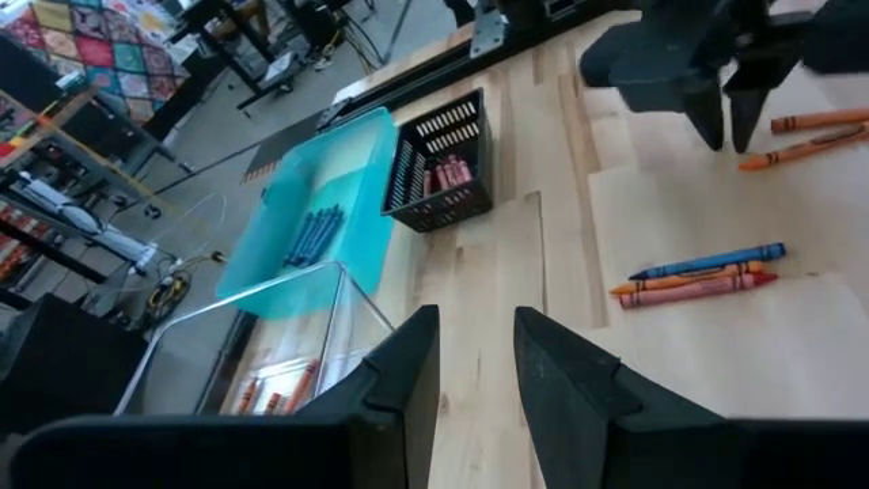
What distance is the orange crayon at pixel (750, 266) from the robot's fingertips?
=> approximately 9.7 inches
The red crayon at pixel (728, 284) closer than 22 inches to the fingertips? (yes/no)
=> yes
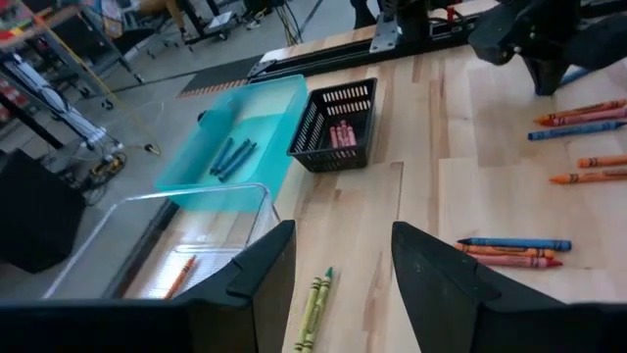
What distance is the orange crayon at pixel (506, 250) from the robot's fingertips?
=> approximately 9.9 inches
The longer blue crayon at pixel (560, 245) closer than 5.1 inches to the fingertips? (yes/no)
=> no
